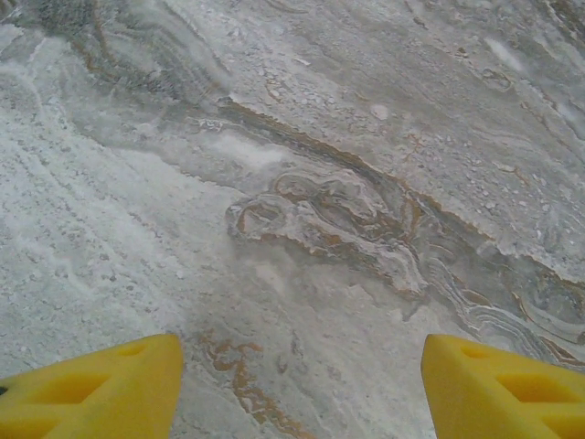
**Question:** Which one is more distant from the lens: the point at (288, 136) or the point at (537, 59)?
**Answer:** the point at (537, 59)

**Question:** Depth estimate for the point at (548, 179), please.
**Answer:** 0.219 m

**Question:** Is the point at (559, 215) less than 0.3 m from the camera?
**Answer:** yes

